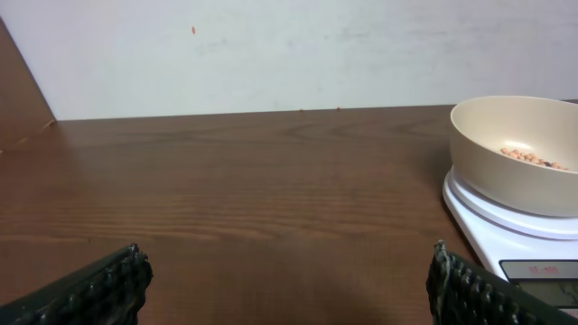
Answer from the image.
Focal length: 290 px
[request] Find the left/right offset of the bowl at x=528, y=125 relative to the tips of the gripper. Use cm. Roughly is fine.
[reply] Around 29 centimetres to the right.
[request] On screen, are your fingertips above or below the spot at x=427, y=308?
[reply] The fingertips appear above the spot at x=427, y=308 in the picture.
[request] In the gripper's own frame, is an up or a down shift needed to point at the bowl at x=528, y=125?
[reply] To aim directly at the bowl at x=528, y=125, the end effector must shift, in its own frame, down.
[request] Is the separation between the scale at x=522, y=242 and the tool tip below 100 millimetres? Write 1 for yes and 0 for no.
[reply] 0
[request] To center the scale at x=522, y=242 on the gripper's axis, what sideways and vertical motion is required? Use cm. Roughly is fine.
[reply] It's 21 centimetres to the right and 11 centimetres down in the gripper's frame.
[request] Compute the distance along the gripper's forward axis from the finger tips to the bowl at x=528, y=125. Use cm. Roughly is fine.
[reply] Roughly 26 centimetres.
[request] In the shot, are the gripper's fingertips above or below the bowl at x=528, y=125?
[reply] In the shot, the gripper's fingertips are below the bowl at x=528, y=125.
